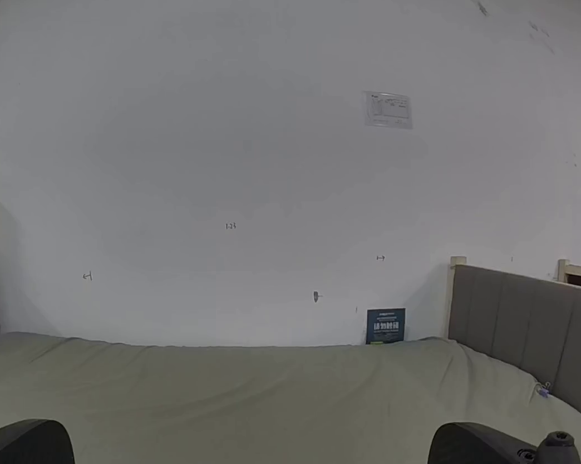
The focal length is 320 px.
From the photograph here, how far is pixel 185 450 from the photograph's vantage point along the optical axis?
487 mm

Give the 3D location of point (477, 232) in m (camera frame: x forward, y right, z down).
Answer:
(1.338, 0.880, -0.024)

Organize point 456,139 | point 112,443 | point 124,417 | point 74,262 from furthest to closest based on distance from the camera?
point 456,139
point 74,262
point 124,417
point 112,443

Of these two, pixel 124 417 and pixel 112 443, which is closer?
pixel 112 443

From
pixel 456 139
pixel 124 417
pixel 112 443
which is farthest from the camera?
pixel 456 139

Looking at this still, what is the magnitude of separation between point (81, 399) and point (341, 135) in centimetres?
131.3

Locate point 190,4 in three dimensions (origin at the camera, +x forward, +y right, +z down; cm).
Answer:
(124.8, -44.1, -113.2)

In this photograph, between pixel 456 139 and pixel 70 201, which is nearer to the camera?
pixel 70 201

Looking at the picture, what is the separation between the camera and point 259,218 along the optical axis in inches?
49.52

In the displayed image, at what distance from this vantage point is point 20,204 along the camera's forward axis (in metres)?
1.156

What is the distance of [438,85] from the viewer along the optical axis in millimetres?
1337

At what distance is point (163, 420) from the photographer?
58.3 cm

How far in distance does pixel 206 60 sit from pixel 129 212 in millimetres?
753

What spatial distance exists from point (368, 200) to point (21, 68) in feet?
6.376

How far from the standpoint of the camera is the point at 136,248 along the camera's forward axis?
1.208 m

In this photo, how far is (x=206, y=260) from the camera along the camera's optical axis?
1.234 meters

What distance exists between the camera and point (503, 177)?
1355mm

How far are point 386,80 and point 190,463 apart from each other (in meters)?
1.543

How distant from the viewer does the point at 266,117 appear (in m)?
1.269

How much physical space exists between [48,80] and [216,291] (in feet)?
4.560

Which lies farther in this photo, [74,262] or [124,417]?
[74,262]

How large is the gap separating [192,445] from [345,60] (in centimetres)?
150.5

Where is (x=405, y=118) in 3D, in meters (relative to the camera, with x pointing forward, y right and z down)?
(1.320, 0.518, -0.516)
